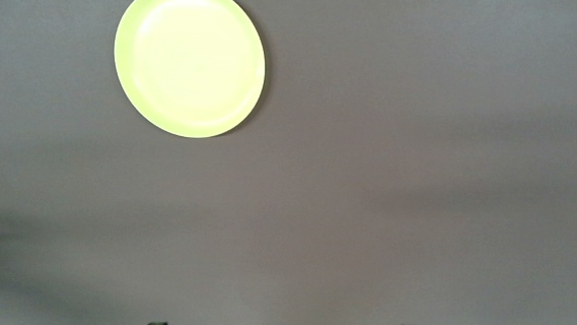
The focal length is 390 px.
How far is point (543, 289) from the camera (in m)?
0.635
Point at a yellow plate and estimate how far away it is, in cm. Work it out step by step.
Location: (189, 59)
Opposite edges: (138, 111), (240, 8)
Apparent span = √((240 - 138)² + (111 - 8)²) = 145 px
True span ≈ 18.5 cm
Depth = focal length × true span / apparent span = 390 × 18.5 / 145 = 49.8 cm
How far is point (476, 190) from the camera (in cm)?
57.0
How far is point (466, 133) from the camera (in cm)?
53.9
